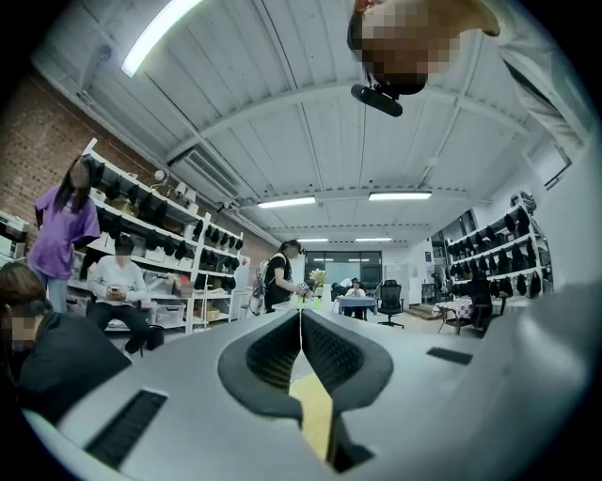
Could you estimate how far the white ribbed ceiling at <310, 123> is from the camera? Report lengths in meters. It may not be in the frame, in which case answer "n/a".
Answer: around 1.6 metres
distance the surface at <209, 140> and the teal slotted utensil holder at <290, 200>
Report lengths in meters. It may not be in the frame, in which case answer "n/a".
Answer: n/a
